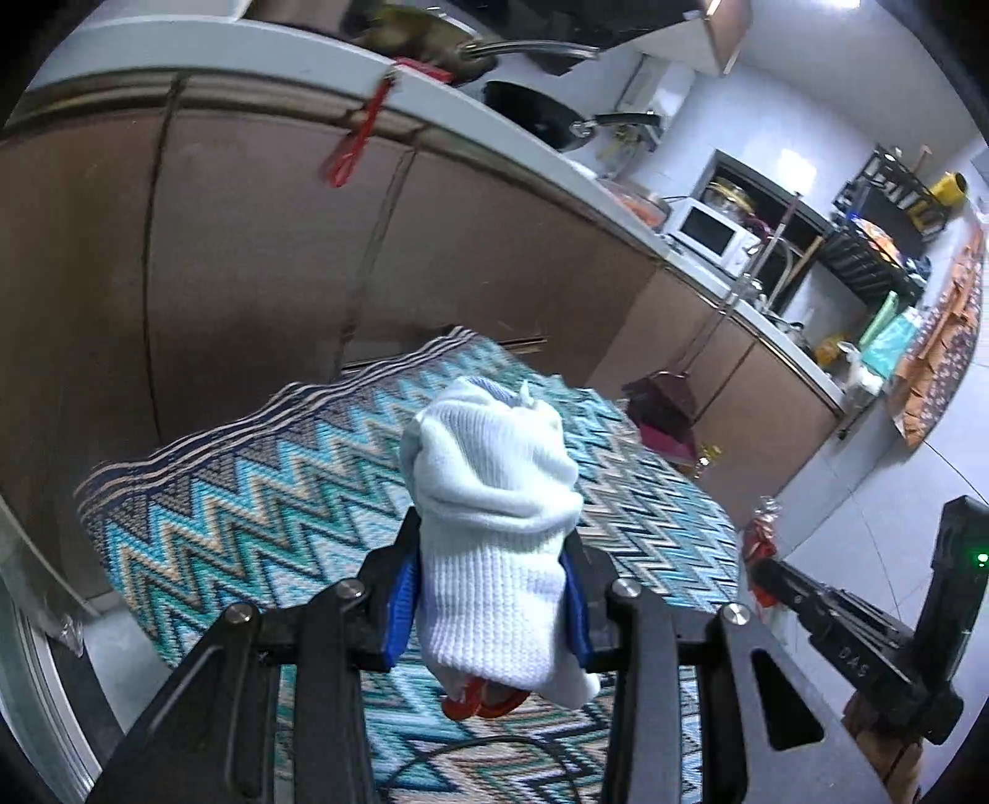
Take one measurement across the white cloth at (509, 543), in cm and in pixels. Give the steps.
Actual size ≈ 3.7 cm
Edge pixels: (420, 552), (564, 538)
Apparent size = sqrt((564 - 420)^2 + (552 - 538)^2) = 145 px
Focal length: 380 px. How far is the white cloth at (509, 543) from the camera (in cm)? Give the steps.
Distance from the camera = focal length * actual size / apparent size = 380 * 3.7 / 145 = 9.7 cm
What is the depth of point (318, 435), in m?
0.333
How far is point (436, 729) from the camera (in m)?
0.182
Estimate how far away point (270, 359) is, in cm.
39.3
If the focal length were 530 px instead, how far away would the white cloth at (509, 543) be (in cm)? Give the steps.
Distance from the camera = focal length * actual size / apparent size = 530 * 3.7 / 145 = 13.5 cm
